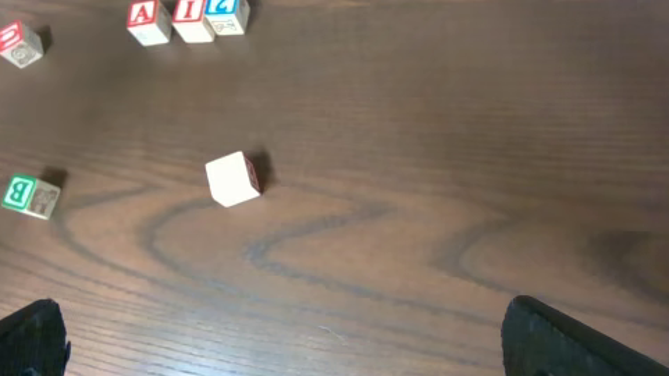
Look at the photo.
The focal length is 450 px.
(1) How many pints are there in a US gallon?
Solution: 8 pints
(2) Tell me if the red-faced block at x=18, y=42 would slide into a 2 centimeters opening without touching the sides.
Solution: no
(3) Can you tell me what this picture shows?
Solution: Several small cubes, some with coloured letter faces, are scattered on a dark wood-grain surface, with black gripper tips at the lower edges.
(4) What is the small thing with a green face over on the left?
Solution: A letter block
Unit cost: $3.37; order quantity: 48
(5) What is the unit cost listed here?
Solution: The unit cost is $3.37.
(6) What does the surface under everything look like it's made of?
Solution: It looks like dark brown wood with a visible grain.
